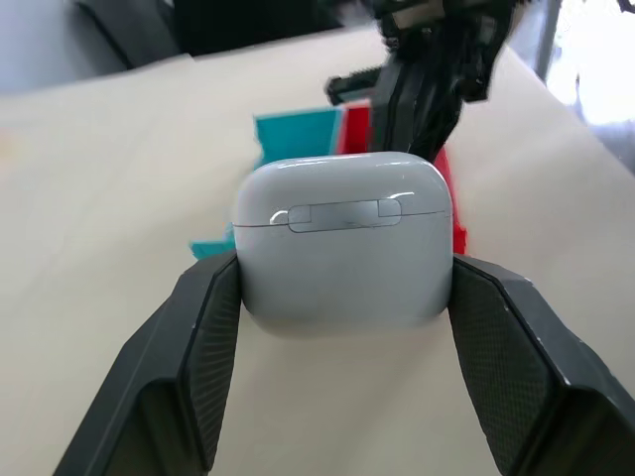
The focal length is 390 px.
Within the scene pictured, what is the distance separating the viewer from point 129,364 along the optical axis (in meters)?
0.06

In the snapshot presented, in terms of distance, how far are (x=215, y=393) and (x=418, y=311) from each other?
4.8 centimetres

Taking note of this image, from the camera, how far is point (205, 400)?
0.07 metres

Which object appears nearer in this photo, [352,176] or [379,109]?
[352,176]

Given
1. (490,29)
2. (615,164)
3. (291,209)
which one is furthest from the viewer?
(615,164)

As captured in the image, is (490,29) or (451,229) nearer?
(451,229)

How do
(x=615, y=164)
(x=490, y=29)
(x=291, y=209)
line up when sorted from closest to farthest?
(x=291, y=209), (x=490, y=29), (x=615, y=164)

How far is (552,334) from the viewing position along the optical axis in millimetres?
63

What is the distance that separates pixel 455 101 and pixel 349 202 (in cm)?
11.3

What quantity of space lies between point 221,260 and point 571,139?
390 mm

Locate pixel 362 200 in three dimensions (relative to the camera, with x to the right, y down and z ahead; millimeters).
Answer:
(10, -9, 89)

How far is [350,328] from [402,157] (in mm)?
42

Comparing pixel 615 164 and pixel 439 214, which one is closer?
pixel 439 214

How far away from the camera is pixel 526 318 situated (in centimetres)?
6.6

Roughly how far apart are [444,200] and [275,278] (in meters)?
0.04

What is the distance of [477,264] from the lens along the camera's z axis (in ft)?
0.30

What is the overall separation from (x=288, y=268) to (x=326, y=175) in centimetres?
2.3

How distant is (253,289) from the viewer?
0.307ft

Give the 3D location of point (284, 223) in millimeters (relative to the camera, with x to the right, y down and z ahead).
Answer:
(-7, -4, 90)

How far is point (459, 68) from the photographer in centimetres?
16.2

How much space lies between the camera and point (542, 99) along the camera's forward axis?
16.72 inches

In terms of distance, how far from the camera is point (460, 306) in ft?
0.31

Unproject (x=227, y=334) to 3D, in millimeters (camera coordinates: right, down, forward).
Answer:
(-19, 20, 84)
